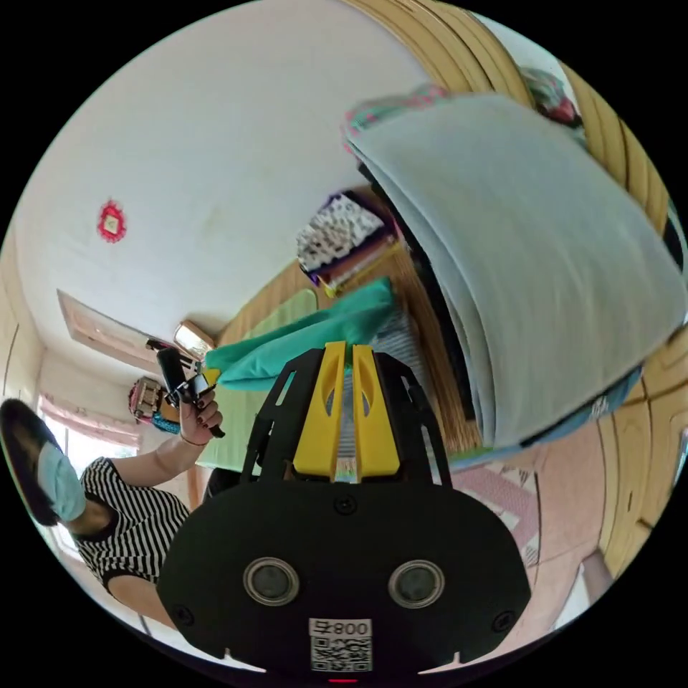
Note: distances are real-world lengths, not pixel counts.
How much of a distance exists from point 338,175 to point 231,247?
587 millimetres

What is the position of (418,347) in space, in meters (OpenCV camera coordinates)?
(0.146, -0.006, 0.395)

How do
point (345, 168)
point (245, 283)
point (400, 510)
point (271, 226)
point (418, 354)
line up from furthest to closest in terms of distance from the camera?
1. point (245, 283)
2. point (271, 226)
3. point (345, 168)
4. point (418, 354)
5. point (400, 510)

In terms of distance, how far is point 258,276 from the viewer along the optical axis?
1000mm

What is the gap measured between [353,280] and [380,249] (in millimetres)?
121

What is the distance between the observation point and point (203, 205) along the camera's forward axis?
578mm

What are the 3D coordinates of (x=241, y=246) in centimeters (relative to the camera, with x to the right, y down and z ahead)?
(-50.1, -49.5, 81.0)

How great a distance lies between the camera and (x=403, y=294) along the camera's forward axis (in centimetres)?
46.0

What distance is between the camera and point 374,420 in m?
0.075

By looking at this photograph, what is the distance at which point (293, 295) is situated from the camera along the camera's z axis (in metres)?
0.826

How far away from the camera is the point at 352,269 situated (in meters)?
0.552

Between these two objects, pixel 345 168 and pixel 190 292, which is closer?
pixel 345 168

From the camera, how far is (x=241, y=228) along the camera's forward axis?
0.728 m

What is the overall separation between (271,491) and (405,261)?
1.790 feet

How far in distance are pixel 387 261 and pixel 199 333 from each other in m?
1.389

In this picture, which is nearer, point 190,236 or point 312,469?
point 312,469

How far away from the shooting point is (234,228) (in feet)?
2.370

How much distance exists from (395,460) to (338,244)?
0.576m

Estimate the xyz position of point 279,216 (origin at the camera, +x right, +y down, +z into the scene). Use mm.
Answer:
(-285, -566, 719)

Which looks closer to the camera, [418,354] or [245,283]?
[418,354]

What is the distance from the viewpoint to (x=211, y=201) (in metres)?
0.573

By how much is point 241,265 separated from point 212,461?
1.108 m

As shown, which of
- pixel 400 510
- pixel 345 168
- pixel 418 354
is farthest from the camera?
pixel 345 168
